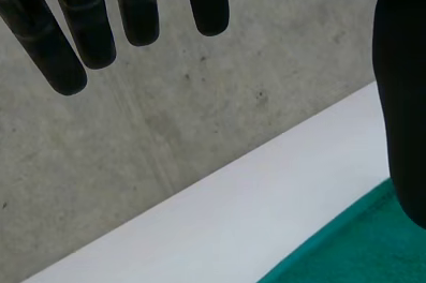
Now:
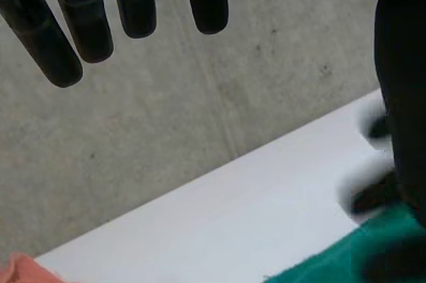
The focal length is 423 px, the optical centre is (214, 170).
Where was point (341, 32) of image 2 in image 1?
[274, 57]
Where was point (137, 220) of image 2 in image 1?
[59, 274]
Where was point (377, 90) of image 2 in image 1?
[318, 113]
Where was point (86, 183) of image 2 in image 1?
out of view
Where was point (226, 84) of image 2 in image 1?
[155, 116]
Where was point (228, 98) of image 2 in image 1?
[157, 131]
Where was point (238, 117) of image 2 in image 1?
[171, 151]
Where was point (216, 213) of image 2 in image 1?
[142, 262]
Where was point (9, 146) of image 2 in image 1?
out of view
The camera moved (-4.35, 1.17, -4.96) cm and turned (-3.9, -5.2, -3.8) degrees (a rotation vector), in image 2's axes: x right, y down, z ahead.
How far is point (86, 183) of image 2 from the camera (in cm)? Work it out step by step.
In image 1: out of view, so can't triangulate
Depth ≈ 61.2 cm
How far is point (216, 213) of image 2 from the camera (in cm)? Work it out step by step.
In image 1: (142, 262)
Lens distortion: small
With the camera's turn undone = (142, 262) rotated by (3.9, 5.2, 3.8) degrees = (177, 228)
Parallax in x = 177 − 216 = -39 px
Pixels from centre = 177 − 214 = -37 px
Depth = (focal length × move right − pixels from centre × move ahead) / parallax = (423 × (-4.35) − (-37) × (-4.96)) / (-39) = (-1840.05 − 183.52) / (-39) = -2023.57 / (-39) = 51.9 cm
